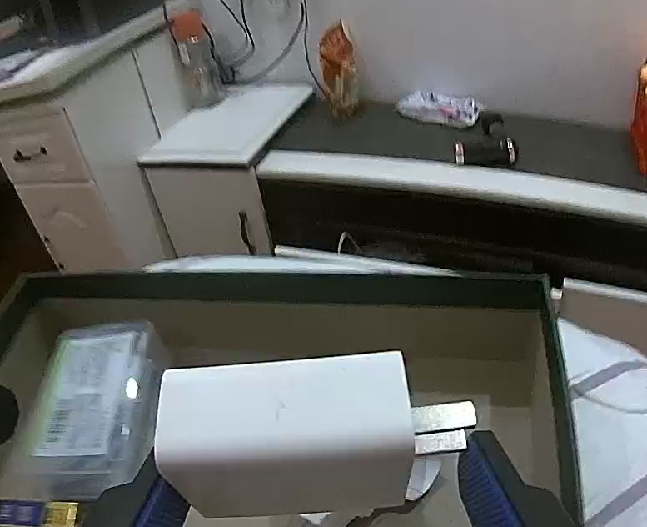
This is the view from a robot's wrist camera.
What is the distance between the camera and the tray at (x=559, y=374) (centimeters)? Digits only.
17.4
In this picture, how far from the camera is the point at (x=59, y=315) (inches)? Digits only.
10.6
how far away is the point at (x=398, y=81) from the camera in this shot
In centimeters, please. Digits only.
120.0
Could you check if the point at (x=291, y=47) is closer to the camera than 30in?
Nope
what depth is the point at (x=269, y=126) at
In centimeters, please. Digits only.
113.4
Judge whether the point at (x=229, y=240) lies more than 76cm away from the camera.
Yep
